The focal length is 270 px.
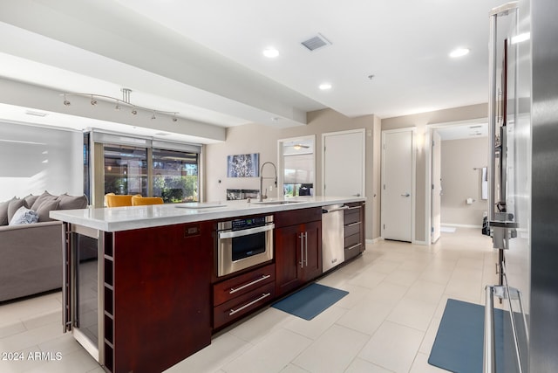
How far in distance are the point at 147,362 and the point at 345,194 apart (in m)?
4.54

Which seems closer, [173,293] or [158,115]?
[173,293]

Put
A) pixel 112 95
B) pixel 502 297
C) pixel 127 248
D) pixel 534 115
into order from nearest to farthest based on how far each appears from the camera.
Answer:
pixel 534 115 < pixel 502 297 < pixel 127 248 < pixel 112 95

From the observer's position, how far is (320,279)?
3184 millimetres

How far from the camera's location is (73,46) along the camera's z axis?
2.43 metres

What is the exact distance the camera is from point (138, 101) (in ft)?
16.3

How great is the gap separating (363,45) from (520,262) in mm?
2760

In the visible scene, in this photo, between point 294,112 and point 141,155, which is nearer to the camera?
point 294,112

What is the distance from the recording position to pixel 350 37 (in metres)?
2.56

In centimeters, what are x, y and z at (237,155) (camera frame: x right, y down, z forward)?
(-111, -84, 721)

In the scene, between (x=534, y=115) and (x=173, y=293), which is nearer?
(x=534, y=115)

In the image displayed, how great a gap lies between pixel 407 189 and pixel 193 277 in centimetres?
457

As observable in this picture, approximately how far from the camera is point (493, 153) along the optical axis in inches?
36.6

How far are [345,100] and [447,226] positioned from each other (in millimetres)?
4984

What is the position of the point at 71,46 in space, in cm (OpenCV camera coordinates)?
(-188, -126, 243)

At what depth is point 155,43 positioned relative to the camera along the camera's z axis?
299 centimetres

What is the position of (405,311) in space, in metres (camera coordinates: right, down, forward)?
(1.13, 1.11, 2.39)

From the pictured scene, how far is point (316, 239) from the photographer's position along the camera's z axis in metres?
3.06

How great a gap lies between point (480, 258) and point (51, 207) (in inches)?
226

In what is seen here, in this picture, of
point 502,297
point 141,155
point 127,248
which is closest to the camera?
point 502,297

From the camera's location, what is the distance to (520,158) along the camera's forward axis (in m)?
0.50

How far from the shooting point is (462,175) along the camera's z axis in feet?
22.9

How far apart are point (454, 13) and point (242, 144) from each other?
5.48 metres
